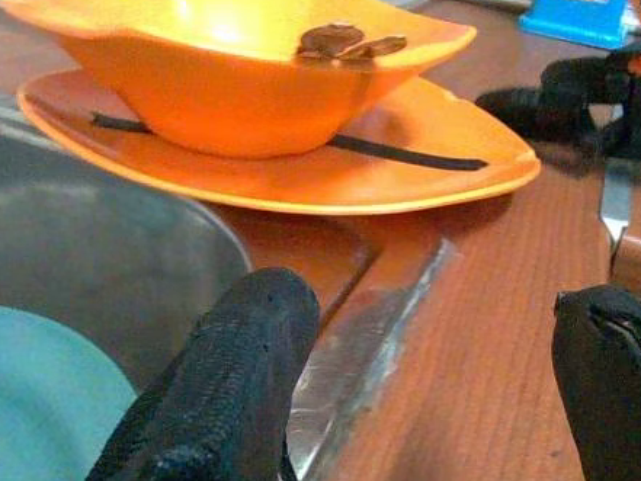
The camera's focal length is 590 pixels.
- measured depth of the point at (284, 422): 3.4 inches
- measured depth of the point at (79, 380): 9.7 inches
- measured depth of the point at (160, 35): 7.3 inches
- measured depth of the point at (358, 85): 8.6 inches
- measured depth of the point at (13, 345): 10.3 inches
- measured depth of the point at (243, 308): 3.3 inches
